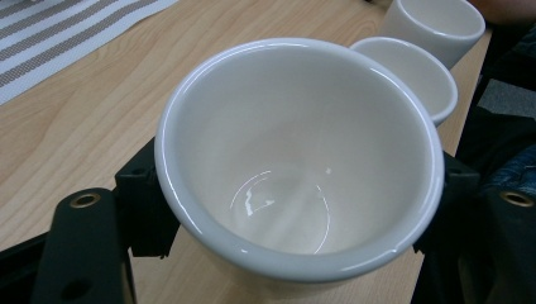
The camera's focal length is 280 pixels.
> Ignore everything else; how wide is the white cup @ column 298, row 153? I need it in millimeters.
A gripper closing on the white cup @ column 298, row 153 needs an opening of about 78 mm.
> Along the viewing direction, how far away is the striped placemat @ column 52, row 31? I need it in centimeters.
From where the picture was taken, the striped placemat @ column 52, row 31 is about 22.7 cm away.
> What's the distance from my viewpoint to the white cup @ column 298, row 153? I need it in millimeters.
Relative to the camera, the white cup @ column 298, row 153 sits at a depth of 122 mm.
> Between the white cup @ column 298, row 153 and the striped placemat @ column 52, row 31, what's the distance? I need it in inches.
The straight-line distance between the white cup @ column 298, row 153 and the striped placemat @ column 52, row 31 is 9.5 in.
